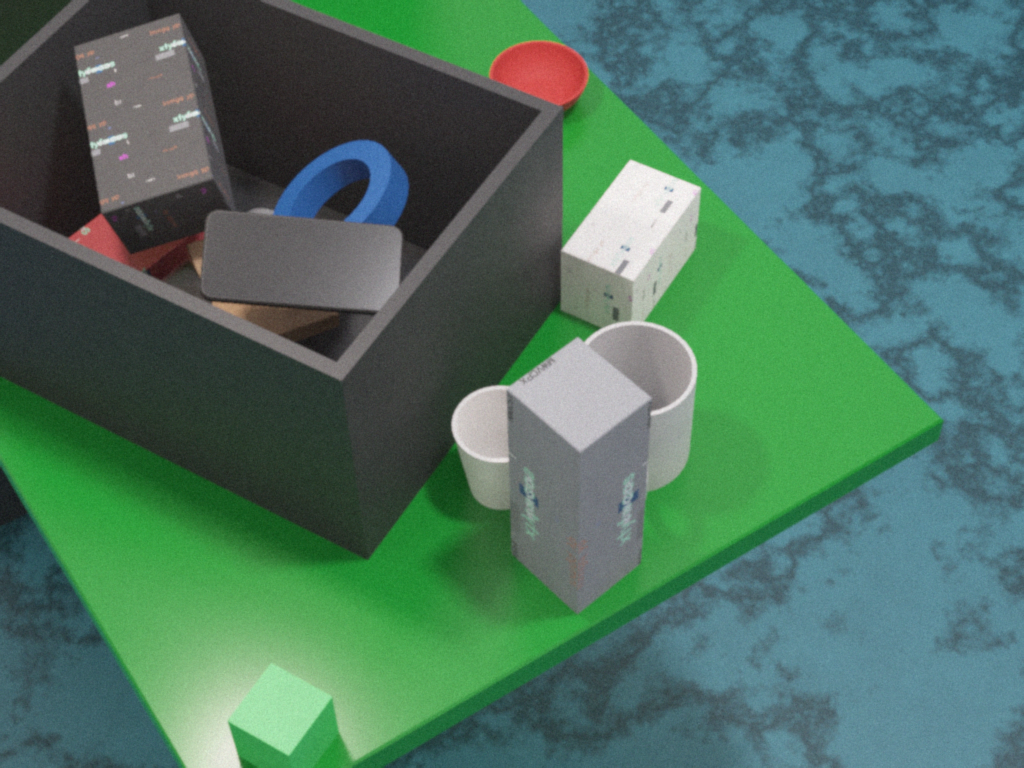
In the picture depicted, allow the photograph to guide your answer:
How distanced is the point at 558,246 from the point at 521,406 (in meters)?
0.291

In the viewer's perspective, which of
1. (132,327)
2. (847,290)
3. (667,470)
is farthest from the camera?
(847,290)

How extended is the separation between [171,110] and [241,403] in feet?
0.789

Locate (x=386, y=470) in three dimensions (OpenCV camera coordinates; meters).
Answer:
(-0.092, 0.064, 1.357)

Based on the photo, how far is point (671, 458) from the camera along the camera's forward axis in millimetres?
1410

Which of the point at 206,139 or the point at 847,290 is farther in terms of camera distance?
the point at 847,290

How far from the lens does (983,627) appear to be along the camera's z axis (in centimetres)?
208.4

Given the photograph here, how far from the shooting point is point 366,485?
1334 millimetres

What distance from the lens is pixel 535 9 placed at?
9.020ft

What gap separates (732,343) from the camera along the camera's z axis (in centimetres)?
152.0

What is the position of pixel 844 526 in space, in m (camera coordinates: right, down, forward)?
(0.392, 0.168, 2.172)

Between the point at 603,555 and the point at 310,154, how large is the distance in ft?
1.536

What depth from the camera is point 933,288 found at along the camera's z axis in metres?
2.397

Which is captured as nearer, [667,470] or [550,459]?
[550,459]

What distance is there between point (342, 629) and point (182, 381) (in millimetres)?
217

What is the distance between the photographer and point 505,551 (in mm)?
1399

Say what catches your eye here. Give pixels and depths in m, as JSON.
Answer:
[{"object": "cube", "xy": [283, 722], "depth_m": 1.255}]

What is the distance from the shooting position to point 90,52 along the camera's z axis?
56.40 inches
